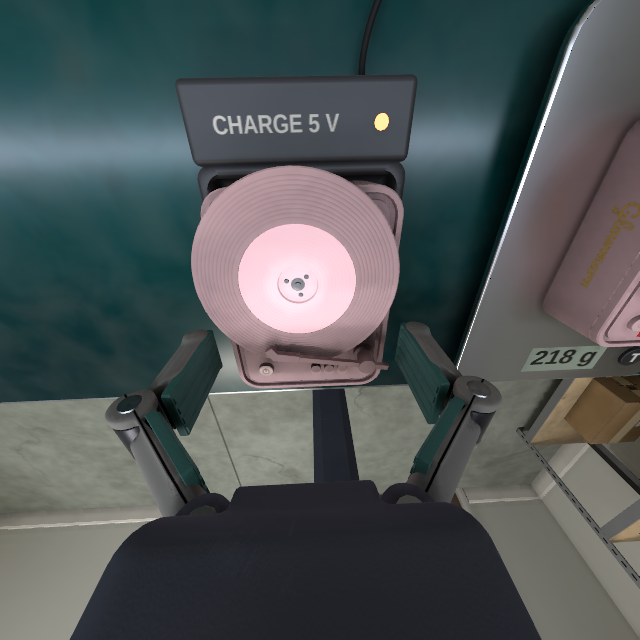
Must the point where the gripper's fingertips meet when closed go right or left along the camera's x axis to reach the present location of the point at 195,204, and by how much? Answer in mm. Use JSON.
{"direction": "left", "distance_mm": 67}

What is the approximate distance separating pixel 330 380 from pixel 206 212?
0.367 ft

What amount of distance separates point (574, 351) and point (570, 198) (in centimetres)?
12.4

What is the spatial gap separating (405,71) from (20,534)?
3.122m

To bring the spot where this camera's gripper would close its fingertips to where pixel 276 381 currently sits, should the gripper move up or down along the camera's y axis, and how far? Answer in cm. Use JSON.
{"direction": "down", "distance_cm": 2.5}

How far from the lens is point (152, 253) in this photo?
162 mm

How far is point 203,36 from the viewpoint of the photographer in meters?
0.113

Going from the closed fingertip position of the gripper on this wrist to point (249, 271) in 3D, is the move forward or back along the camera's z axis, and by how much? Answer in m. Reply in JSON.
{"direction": "back", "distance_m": 0.028}

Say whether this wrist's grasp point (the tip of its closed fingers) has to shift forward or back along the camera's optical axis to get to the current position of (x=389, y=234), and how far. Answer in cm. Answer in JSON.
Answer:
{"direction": "back", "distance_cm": 3.3}

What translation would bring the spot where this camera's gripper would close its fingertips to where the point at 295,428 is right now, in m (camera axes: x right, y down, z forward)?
(-0.137, 0.623, 1.329)

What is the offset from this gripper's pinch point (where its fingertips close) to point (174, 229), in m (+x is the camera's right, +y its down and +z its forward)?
(-0.084, -0.069, 0.019)

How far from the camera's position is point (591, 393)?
3.956ft

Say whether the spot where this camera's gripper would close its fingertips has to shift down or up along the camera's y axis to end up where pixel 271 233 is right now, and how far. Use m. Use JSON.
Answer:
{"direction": "up", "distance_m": 0.048}

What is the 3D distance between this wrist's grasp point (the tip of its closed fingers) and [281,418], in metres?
1.404

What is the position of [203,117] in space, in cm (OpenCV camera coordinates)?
(-5.0, -8.7, 10.7)

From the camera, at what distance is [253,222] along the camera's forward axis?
0.098m

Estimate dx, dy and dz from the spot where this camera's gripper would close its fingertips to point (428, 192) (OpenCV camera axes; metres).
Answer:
(0.071, -0.089, 0.014)

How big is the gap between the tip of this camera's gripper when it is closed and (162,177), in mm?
124

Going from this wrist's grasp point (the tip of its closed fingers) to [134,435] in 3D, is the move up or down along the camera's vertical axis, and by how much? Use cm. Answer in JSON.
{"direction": "down", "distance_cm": 2.6}

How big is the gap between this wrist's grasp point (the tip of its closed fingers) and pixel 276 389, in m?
0.112
